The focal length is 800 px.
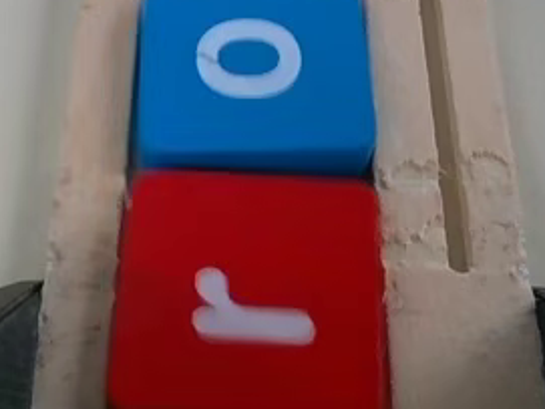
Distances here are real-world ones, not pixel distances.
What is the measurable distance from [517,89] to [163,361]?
73 millimetres

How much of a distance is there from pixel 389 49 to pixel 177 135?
0.04 meters

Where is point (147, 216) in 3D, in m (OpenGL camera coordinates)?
(-0.015, -0.001, -0.093)

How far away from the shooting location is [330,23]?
10.9cm

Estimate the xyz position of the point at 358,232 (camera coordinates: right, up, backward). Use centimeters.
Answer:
(1.0, -0.3, -9.4)

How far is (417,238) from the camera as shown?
10.1 centimetres

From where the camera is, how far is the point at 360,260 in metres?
0.09

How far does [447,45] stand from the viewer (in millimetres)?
117

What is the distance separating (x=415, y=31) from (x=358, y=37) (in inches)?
0.56

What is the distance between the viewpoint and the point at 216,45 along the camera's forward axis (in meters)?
0.11

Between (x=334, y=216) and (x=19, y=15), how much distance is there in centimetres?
6.7

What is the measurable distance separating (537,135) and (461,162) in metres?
0.02

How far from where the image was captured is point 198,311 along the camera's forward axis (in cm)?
8.8

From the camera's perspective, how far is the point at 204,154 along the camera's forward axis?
9.7 centimetres

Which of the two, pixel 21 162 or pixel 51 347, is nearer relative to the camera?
pixel 51 347

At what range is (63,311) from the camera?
95 mm

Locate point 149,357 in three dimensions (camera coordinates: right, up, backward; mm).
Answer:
(-13, -17, -86)

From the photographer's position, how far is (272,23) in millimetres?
109
